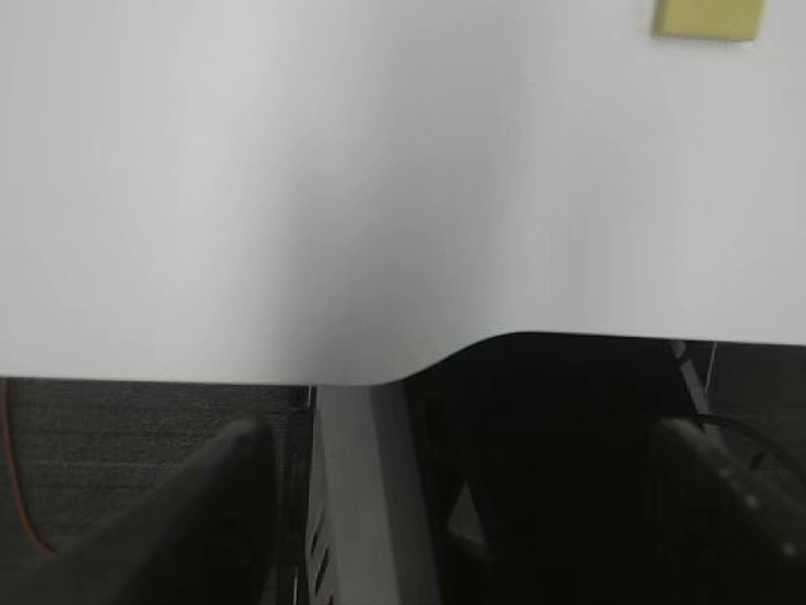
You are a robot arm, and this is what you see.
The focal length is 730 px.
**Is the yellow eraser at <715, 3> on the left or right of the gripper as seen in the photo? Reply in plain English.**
The yellow eraser at <715, 3>? right.

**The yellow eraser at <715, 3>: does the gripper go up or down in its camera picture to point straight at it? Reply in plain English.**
Head up to aim at the yellow eraser at <715, 3>.

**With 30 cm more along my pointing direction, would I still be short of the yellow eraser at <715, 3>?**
Nope.

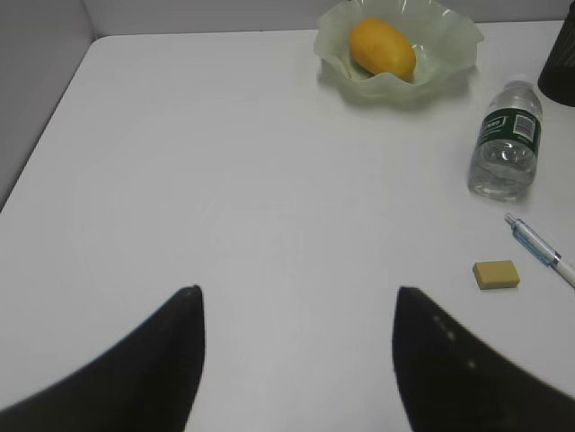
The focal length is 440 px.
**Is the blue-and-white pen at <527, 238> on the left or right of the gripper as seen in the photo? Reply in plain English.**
The blue-and-white pen at <527, 238>? right.

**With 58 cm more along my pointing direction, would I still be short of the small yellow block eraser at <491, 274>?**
Nope.

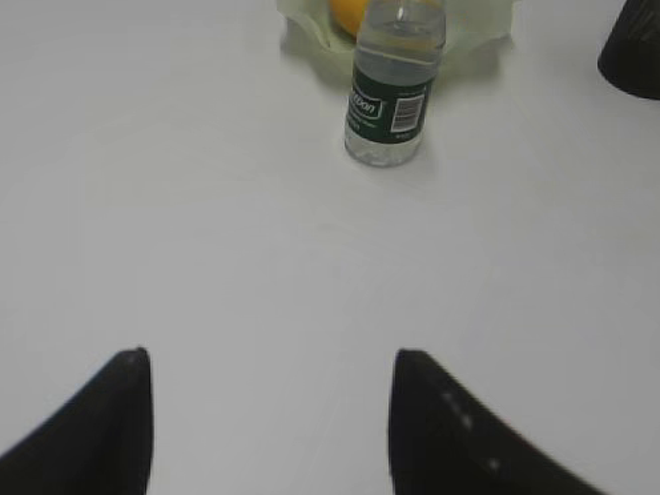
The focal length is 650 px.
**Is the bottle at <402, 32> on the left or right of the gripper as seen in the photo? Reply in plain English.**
The bottle at <402, 32>? right.

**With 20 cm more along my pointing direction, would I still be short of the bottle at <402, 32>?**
Yep.

